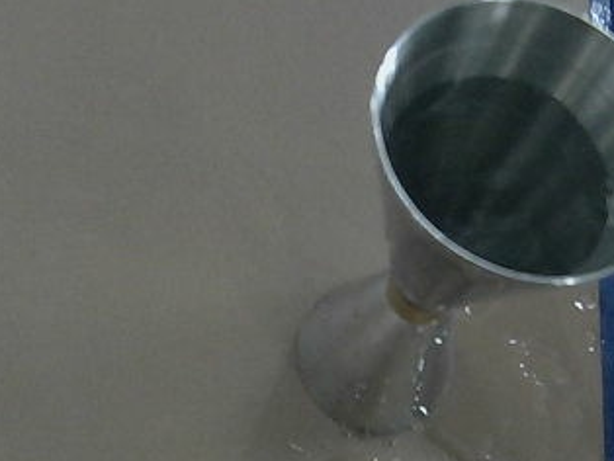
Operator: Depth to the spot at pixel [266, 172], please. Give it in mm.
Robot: 255 millimeters.
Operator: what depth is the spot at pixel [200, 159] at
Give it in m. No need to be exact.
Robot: 0.25 meters.
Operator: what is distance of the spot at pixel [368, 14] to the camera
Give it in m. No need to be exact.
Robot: 0.28 meters.
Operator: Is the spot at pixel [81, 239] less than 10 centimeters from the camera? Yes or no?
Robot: No.
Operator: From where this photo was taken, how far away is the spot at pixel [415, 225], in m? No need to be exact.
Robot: 0.13 meters.
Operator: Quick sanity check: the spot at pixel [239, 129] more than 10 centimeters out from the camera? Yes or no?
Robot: Yes.
